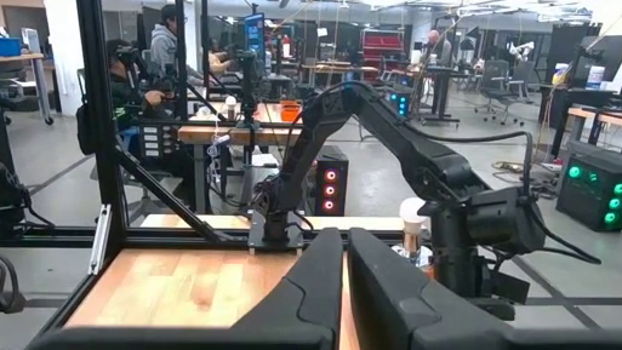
camera to the spot at <483, 72> distance pls
(in feet) Answer in JSON.
Answer:
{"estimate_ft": 17.7}
camera to the spot at <586, 3> distance pls
(in feet) Answer in JSON.
Answer:
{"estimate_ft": 15.7}
camera to the spot at <467, 113> distance pls
(in feet) Answer in JSON.
Answer:
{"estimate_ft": 18.6}
camera to the spot at <534, 245> distance pls
(in feet) Answer in JSON.
Answer:
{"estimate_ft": 1.5}
